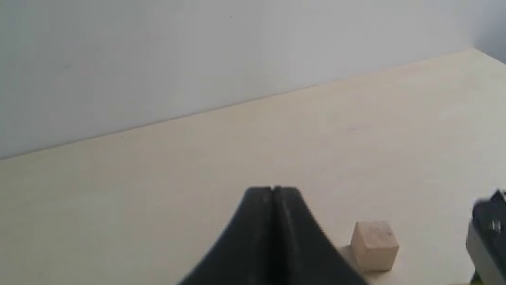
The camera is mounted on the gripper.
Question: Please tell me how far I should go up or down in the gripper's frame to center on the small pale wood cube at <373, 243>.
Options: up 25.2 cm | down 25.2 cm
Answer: down 25.2 cm

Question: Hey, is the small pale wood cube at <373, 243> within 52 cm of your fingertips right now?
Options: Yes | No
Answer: Yes

